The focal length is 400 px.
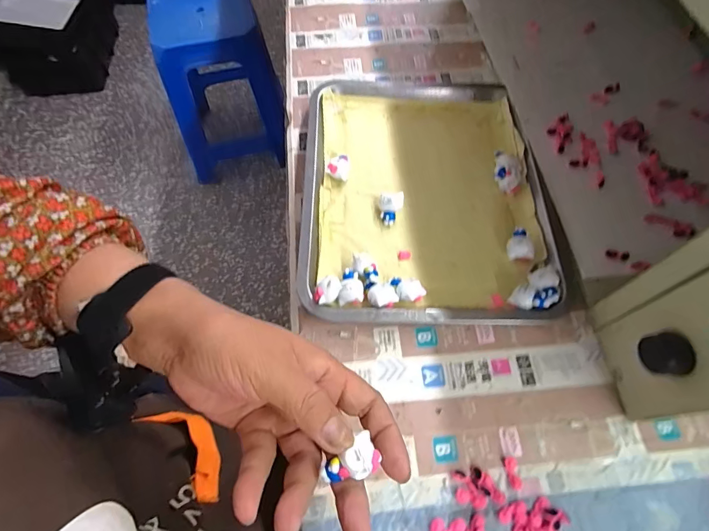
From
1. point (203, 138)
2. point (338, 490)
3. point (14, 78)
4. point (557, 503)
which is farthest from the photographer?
point (14, 78)

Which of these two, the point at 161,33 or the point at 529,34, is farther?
the point at 161,33

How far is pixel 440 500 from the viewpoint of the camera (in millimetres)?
314

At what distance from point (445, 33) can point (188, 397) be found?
0.588 meters

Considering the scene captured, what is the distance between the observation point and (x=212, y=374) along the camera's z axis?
0.224 m

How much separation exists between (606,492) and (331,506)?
0.720 feet

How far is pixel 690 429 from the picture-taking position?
13.44 inches

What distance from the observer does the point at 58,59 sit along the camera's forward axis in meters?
1.476

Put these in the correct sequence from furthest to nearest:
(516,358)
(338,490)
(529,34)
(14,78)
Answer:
(14,78)
(529,34)
(516,358)
(338,490)

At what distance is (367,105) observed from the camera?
0.503 m

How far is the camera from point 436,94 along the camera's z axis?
1.686 feet

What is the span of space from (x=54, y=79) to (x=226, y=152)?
2.941ft

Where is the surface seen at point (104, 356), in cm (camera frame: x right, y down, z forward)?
(-15.9, 5.8, 25.4)

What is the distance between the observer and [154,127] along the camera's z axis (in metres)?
1.490

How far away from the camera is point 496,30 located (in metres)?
0.563

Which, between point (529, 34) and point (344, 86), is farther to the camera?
point (529, 34)

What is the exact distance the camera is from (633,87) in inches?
20.69

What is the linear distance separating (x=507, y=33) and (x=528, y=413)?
504mm

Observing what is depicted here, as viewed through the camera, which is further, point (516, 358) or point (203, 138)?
point (203, 138)

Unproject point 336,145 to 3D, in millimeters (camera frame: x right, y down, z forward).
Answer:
(-21, -142, 471)

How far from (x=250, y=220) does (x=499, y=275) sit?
1.035m

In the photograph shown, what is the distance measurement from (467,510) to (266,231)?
3.529 ft

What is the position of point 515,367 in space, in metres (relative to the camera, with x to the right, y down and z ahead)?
(0.146, 0.093, 0.362)
